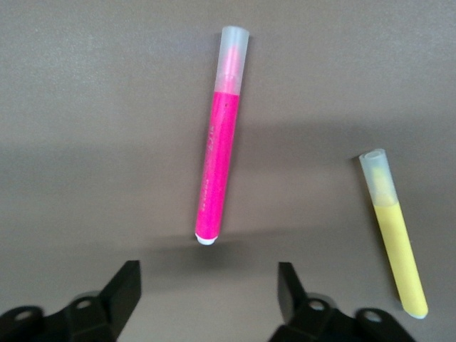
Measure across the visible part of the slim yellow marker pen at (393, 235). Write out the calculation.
Actual size: about 1.5 cm
Opposite edges: (383, 238), (407, 232)
Size in the image = sqrt((407 - 383)^2 + (238 - 232)^2) = 25 px
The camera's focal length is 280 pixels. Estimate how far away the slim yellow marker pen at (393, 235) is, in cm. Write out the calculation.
Distance from the camera = focal length * actual size / size in the image = 280 * 1.5 / 25 = 16.8 cm
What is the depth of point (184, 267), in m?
0.20
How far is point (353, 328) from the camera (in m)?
0.10
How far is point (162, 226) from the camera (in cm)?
18.9
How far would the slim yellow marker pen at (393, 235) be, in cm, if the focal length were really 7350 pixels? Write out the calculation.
Distance from the camera = focal length * actual size / size in the image = 7350 * 1.5 / 25 = 441.0 cm
